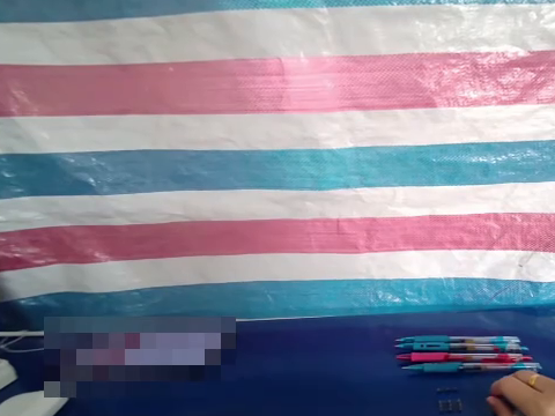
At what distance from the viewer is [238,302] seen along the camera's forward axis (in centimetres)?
64.2

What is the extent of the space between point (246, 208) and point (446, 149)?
0.296 m

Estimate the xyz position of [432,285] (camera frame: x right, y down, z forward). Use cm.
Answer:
(21.8, 15.5, 51.7)

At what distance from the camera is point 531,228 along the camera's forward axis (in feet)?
1.397

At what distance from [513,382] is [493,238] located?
0.883 feet

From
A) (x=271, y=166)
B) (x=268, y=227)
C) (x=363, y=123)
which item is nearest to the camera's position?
(x=363, y=123)

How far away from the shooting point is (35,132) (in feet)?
1.974

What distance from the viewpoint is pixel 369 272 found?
55.5 centimetres

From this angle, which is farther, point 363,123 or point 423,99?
point 363,123

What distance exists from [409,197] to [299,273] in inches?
9.16

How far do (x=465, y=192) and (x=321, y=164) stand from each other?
0.642 ft

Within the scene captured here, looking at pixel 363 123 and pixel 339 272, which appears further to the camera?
pixel 339 272

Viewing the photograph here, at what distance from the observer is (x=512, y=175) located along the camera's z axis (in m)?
0.410

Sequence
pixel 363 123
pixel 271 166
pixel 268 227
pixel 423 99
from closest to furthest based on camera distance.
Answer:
1. pixel 423 99
2. pixel 363 123
3. pixel 271 166
4. pixel 268 227

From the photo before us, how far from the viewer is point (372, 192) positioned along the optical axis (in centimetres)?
49.0

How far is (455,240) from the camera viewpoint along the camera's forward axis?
18.94 inches

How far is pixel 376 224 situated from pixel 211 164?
0.791ft

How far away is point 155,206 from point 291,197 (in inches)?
7.38

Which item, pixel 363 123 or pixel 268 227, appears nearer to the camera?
pixel 363 123

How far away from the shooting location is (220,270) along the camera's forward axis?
0.632 meters

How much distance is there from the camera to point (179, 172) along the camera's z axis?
0.593m

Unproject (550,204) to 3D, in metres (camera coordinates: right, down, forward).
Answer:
(0.348, -0.004, 0.407)

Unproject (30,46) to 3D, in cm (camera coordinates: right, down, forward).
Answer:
(-26.3, -24.9, 56.4)
